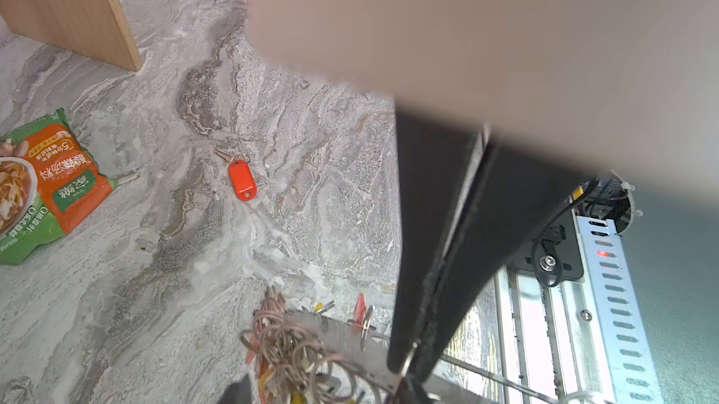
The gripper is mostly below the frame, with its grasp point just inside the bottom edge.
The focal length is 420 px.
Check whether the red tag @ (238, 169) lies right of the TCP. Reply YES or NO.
NO

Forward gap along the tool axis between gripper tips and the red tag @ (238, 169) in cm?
The gripper's remaining advance to be level with the red tag @ (238, 169) is 34.8 cm.

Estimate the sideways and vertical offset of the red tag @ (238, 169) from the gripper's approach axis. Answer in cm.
The sideways and vertical offset from the gripper's axis to the red tag @ (238, 169) is 8.7 cm to the left and 12.6 cm down.

